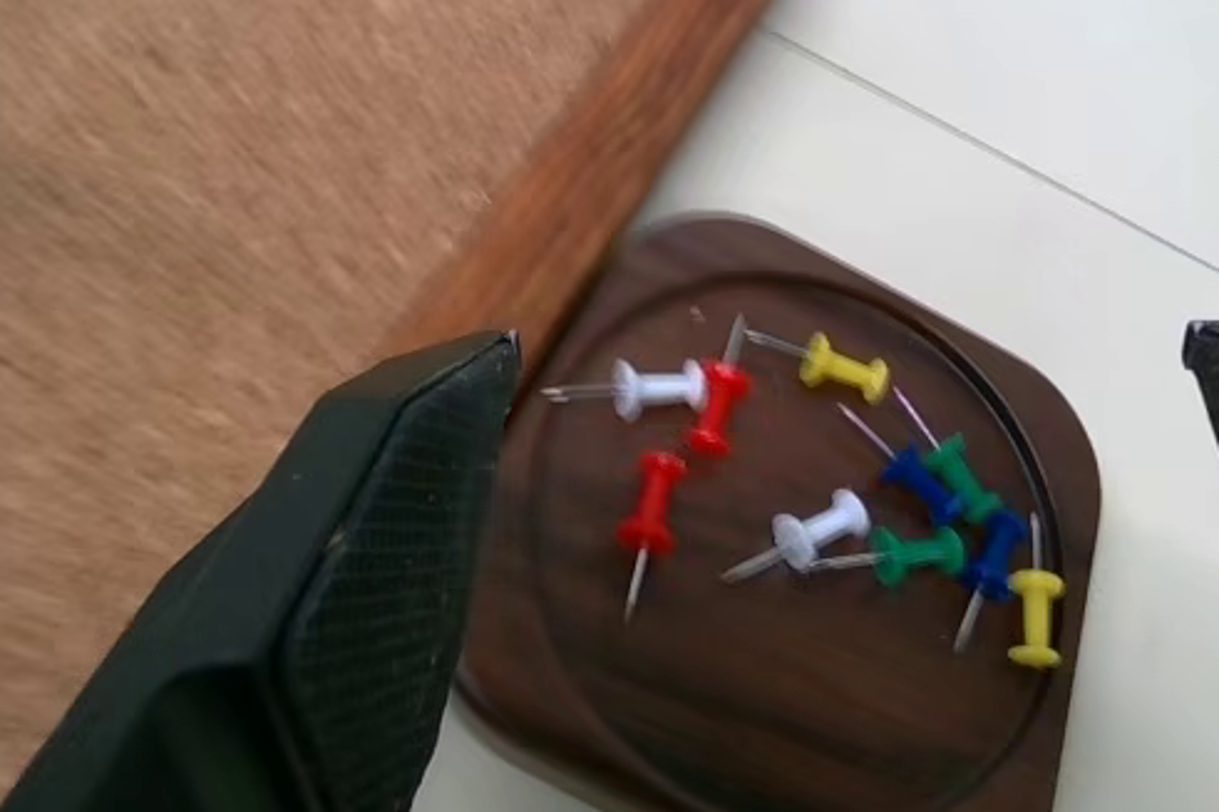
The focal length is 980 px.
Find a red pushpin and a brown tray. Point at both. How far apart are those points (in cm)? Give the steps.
Red pushpin: pixel (646, 532), depth ≈ 13.9 cm
Brown tray: pixel (805, 741), depth ≈ 13.4 cm
Gap across the image ≈ 3.5 cm
Depth gap = 13.9 - 13.4 = 0.5 cm
Total distance = √(gap across the image² + depth gap²) = √(3.5² + 0.5²) = 3.5 cm
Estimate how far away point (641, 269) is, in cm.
15.8
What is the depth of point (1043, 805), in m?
0.139
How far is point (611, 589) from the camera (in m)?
0.134
